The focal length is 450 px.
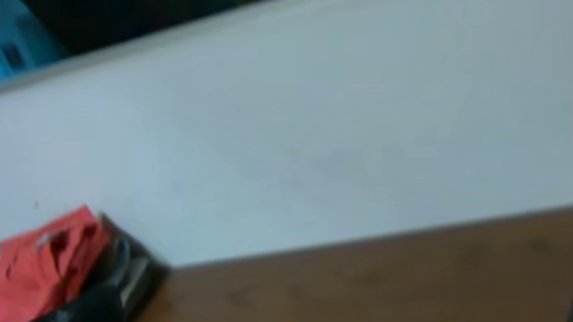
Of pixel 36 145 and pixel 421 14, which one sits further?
pixel 36 145

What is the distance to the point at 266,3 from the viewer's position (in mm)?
625

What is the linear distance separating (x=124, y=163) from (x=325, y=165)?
1.112ft

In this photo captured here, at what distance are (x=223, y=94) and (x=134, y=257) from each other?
0.37m

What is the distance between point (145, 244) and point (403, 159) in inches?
19.22

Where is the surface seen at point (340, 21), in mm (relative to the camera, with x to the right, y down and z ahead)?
(73, -185, 593)

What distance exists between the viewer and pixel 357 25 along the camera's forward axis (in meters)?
0.59

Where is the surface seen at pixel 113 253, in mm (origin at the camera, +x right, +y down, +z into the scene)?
(-278, 150, 779)

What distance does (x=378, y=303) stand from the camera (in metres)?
0.56

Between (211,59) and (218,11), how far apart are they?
0.17 meters

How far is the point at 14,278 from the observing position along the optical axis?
25.43 inches

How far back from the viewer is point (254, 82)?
662mm

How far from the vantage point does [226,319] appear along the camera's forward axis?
650 mm

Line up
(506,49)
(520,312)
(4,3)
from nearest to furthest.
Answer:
1. (520,312)
2. (506,49)
3. (4,3)

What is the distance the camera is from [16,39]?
91.3cm

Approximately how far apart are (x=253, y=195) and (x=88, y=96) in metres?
0.30

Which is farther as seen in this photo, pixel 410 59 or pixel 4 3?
pixel 4 3

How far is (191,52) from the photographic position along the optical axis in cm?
66.7

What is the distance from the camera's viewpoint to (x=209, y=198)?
76.7 centimetres

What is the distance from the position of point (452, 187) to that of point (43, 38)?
2.584 ft

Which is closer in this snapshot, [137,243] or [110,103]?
[110,103]

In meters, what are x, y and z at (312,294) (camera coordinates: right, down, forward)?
(0.039, 0.187, 0.634)

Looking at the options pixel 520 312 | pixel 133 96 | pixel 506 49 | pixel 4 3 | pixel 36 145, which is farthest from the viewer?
pixel 4 3
